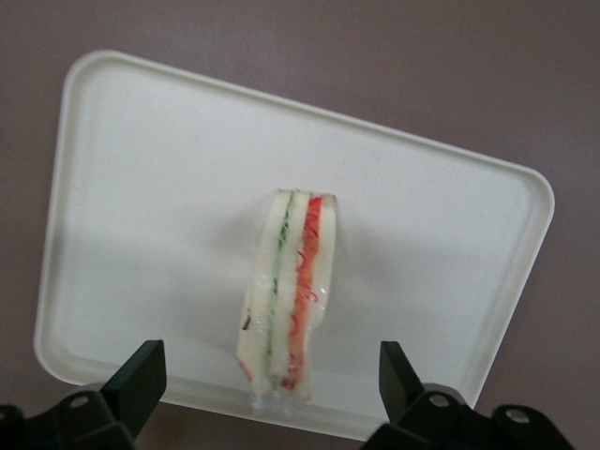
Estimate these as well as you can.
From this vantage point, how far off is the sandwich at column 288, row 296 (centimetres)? It's roughly 24.1 centimetres from the lens.
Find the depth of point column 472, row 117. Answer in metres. Estimated at 0.281 metres.
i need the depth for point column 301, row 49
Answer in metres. 0.266 metres, roughly.
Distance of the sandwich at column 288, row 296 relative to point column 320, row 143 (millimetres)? It comes to 120 millimetres.
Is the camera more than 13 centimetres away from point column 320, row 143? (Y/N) Y
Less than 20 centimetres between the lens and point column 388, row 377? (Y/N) Y
